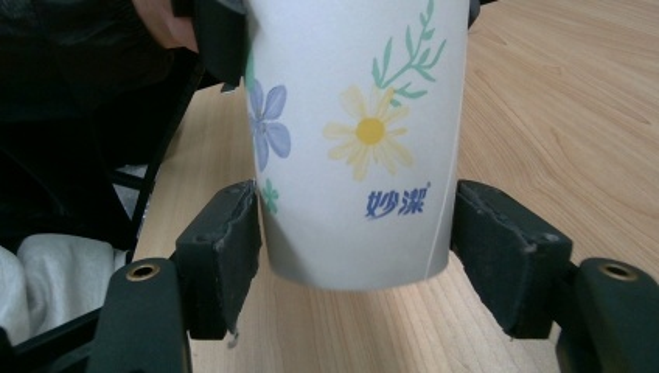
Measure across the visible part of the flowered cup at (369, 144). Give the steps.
Real size ≈ 4.7 cm
Edges: (254, 144), (456, 144)
Size in the image = 456 - 254 = 202 px
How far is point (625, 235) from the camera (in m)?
0.194
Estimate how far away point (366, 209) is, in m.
0.073
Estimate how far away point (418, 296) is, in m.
0.195
